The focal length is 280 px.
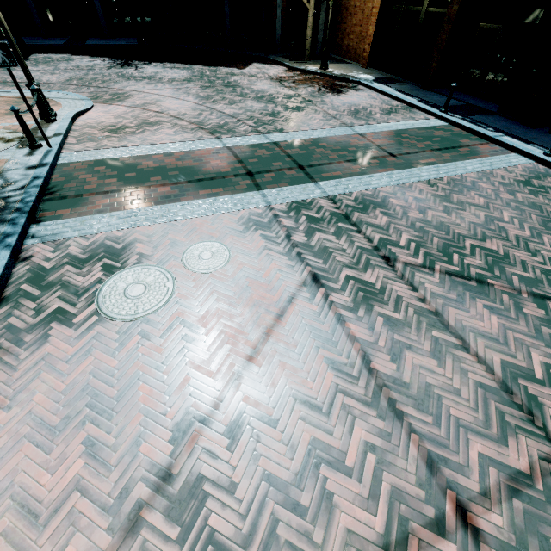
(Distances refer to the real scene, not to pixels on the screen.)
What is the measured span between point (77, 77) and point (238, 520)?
56.8ft

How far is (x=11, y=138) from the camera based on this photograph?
700cm

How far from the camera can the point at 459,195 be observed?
6.05 metres

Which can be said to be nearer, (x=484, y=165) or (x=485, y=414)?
(x=485, y=414)

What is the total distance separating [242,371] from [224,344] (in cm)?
41

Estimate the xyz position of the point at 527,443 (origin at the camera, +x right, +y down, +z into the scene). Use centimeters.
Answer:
(245, 164, 268)

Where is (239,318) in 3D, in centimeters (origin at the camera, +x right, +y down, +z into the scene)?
(-47, 56, 359)

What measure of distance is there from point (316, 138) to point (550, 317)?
22.5ft

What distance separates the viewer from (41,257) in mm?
4242

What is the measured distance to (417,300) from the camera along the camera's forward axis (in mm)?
3906

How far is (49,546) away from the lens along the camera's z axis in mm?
2084

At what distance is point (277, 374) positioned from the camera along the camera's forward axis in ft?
10.1

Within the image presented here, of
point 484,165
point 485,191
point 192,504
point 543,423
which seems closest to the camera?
point 192,504

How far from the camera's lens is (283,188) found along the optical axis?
6.00 m

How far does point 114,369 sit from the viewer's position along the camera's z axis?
305cm

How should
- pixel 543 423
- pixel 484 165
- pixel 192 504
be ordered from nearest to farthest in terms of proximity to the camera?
pixel 192 504 < pixel 543 423 < pixel 484 165

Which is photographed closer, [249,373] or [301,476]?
[301,476]

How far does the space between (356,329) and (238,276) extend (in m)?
1.82

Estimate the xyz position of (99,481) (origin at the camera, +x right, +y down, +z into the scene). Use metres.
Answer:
(-1.51, 1.77, 2.36)

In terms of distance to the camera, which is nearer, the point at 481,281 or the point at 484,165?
the point at 481,281

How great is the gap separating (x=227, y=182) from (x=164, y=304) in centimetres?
343

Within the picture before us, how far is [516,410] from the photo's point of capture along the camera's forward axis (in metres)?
2.90

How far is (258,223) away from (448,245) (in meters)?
3.38
